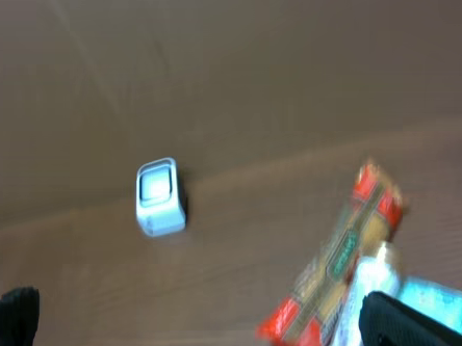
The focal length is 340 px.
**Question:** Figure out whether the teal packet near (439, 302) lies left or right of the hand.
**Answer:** right

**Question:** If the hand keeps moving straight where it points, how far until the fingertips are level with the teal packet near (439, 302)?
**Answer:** 8.4 inches

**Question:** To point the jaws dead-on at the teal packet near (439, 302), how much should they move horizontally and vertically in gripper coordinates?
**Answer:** 10.5 inches to the right, then 8.1 inches down

